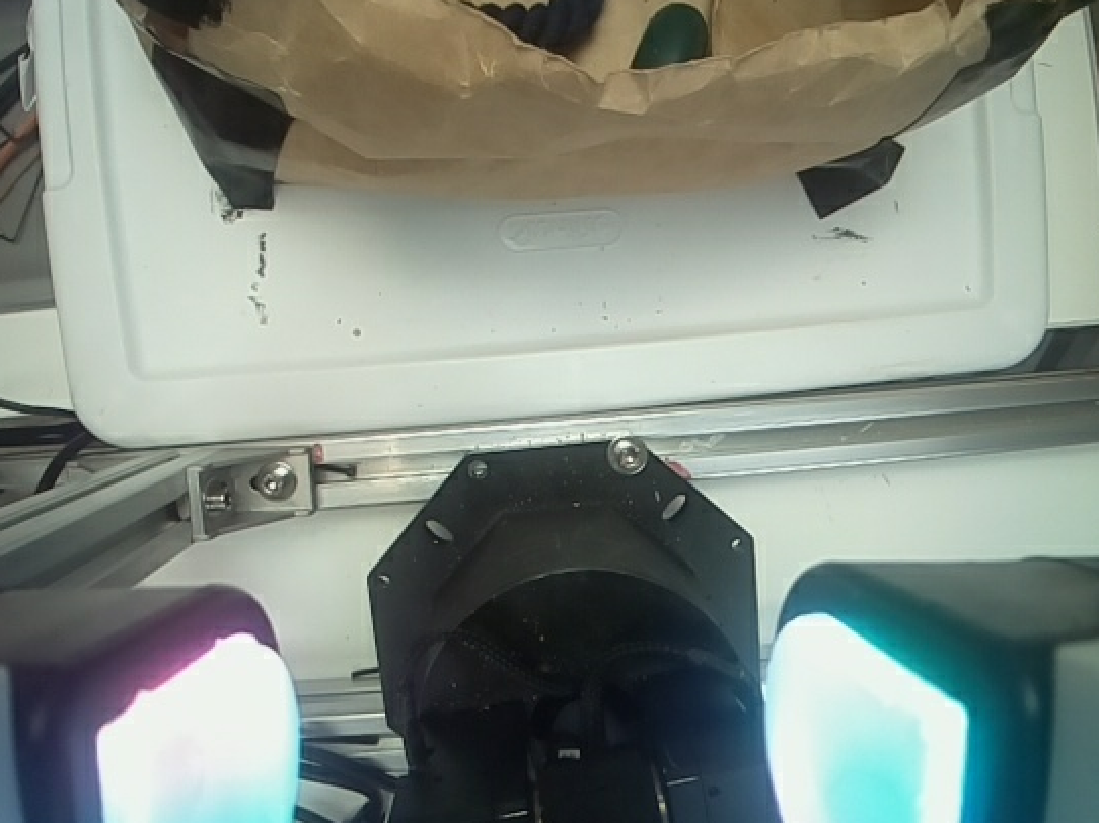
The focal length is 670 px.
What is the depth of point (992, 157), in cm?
28.9
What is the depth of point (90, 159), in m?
0.284
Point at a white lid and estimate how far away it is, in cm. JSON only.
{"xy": [560, 301], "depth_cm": 29.2}
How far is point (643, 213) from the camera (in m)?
0.291
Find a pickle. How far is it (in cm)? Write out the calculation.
Pixel: (670, 37)
Edge pixels: (640, 41), (707, 25)
Span in pixels = √((707 − 640)² + (41 − 25)²) = 69 px
True span ≈ 3.0 cm
Depth = focal length × true span ÷ span in pixels = 670 × 3.0 ÷ 69 = 29.1 cm
